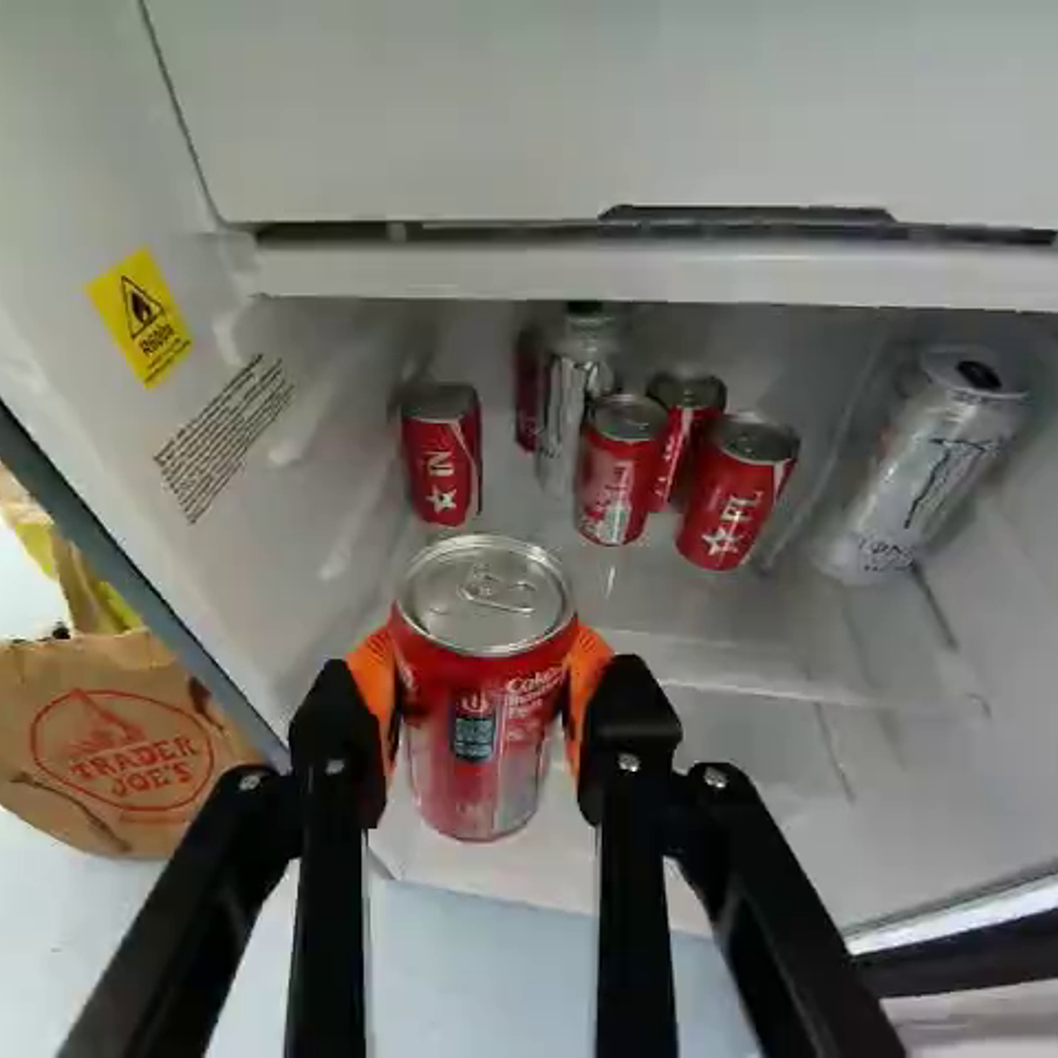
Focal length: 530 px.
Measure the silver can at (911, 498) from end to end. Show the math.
Actual span: about 15.6 cm
Opposite edges: (864, 584), (993, 351)
Span in pixels = sqrt((993 - 864)^2 + (584 - 351)^2) = 266 px
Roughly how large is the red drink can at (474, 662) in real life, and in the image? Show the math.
Actual span: about 11.1 cm
Opposite edges: (436, 826), (503, 538)
Span in pixels = sqrt((503 - 436)^2 + (826 - 538)^2) = 296 px
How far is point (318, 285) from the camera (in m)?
0.194
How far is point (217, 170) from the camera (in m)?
0.157
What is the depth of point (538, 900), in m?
0.586
